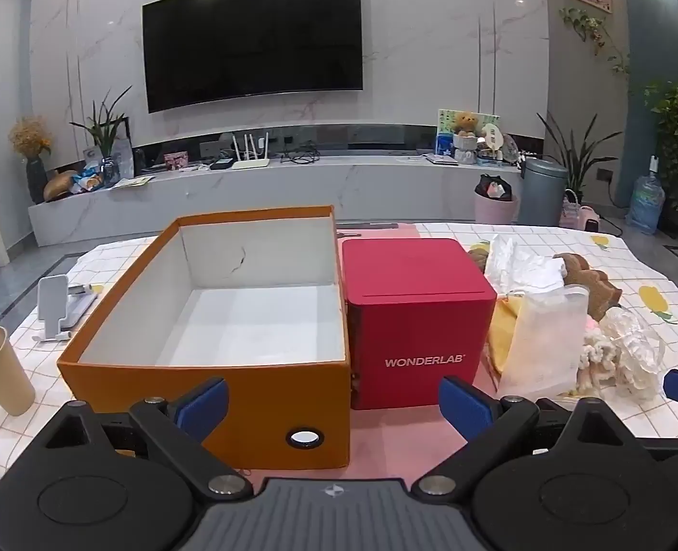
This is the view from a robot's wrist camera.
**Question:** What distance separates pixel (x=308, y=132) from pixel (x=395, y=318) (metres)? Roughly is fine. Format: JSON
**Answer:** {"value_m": 1.9}

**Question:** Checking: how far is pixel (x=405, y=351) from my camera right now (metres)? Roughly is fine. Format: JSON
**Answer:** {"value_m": 0.3}

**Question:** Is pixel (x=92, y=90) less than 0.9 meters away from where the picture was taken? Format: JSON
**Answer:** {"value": false}

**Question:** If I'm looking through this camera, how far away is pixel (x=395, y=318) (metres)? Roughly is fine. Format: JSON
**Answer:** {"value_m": 0.3}

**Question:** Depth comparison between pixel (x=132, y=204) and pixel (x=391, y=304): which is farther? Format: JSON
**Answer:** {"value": "pixel (x=132, y=204)"}

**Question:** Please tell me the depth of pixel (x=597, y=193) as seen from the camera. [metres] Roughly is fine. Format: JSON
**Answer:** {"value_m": 2.1}

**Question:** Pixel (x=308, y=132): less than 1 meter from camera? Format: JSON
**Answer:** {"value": false}

